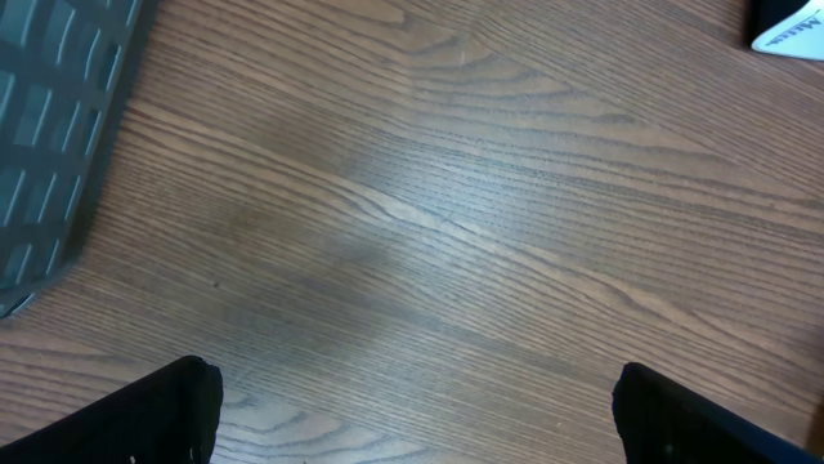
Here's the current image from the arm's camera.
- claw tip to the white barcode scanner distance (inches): 14.4
